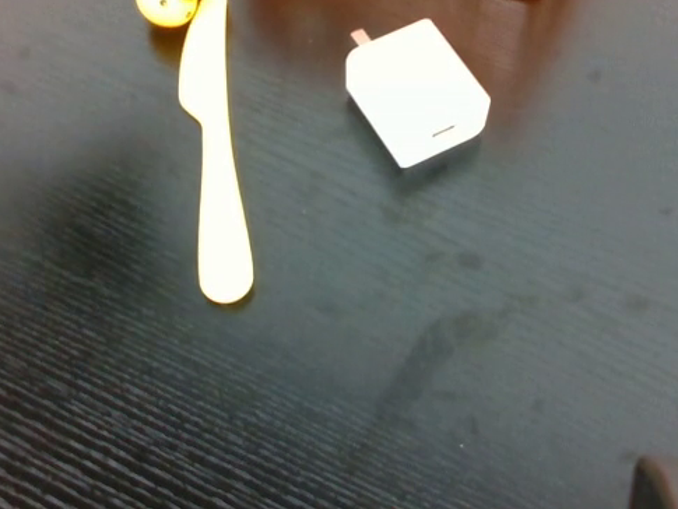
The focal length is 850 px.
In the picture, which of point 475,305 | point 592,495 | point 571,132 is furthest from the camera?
point 571,132

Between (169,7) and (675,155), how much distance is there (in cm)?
25.1

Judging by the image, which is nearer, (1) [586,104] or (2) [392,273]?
(2) [392,273]

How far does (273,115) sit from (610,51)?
169mm

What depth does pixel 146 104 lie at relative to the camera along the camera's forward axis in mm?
408

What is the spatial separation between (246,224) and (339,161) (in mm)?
53

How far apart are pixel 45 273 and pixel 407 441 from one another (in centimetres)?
16.9

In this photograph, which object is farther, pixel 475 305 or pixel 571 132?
pixel 571 132

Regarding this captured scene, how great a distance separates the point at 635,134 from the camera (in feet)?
1.310

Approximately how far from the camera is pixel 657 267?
366 millimetres

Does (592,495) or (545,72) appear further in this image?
(545,72)

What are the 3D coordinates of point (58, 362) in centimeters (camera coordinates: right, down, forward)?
(-11.4, 4.4, 34.7)

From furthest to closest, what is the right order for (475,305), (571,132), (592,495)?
(571,132) → (475,305) → (592,495)

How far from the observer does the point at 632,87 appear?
413mm

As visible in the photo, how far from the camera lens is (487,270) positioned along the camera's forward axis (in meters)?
0.366

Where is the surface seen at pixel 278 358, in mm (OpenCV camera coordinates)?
(-25, 43, 347)

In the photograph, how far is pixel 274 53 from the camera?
1.388 feet

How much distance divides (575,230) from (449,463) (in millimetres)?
121

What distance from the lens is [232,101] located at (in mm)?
409

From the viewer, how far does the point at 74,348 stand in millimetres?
349

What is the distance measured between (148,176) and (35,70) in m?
0.085

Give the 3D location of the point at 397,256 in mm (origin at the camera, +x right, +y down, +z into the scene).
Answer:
(26, 1, 369)

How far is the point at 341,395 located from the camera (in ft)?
1.113
